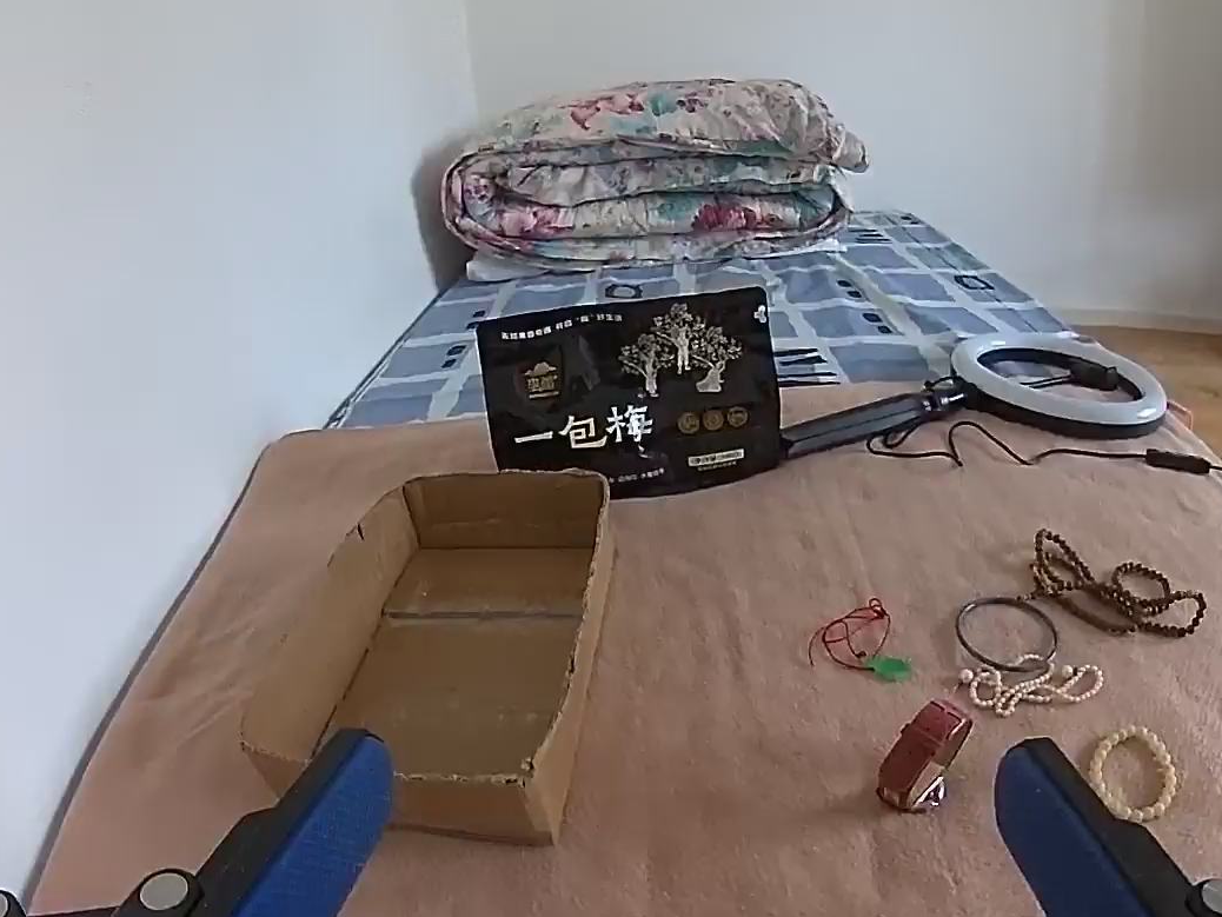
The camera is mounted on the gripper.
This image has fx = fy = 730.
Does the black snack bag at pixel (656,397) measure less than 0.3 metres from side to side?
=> yes
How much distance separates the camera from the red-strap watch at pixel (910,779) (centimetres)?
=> 30.8 centimetres
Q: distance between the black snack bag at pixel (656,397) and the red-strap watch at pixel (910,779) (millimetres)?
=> 369 millimetres
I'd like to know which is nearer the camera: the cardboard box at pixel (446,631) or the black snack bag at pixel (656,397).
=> the cardboard box
